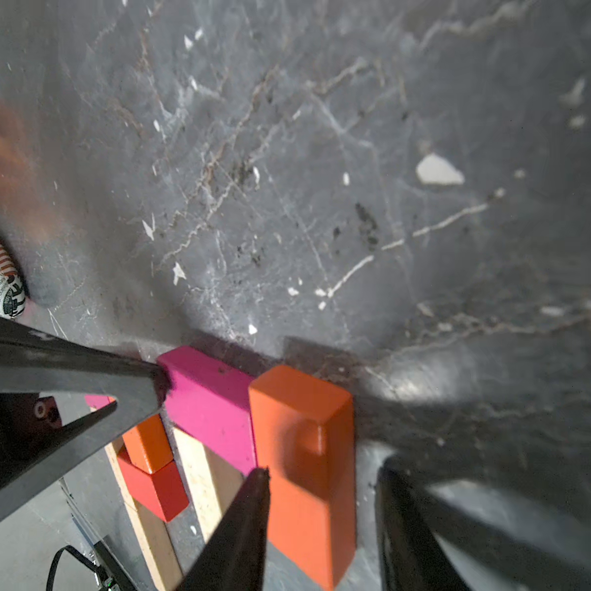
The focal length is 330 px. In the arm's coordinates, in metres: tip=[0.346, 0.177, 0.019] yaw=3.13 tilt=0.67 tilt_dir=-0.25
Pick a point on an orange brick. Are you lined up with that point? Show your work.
Orange brick: at (306, 434)
Spot straight below the gripper: (329, 485)
Offset right in the image ≈ -0.005 m
Offset up in the image ≈ 0.016 m
Image right, in the arm's axes = (cos(yaw), sin(yaw)) = (cos(3.13), sin(3.13)) = (-1.000, 0.012)
Image up, in the arm's axes = (-sin(yaw), cos(yaw)) = (-0.012, -1.000)
Move = offset right × image right + offset up × image up = -0.005 × (-1.000, 0.012) + 0.016 × (-0.012, -1.000) = (0.005, -0.016) m
New position = tip + move = (0.346, 0.177) + (0.005, -0.016) = (0.351, 0.161) m
Distance to move = √(0.005² + (-0.016)²) = 0.017 m
Lined up (within 0.02 m)? 0.017 < 0.02, so yes
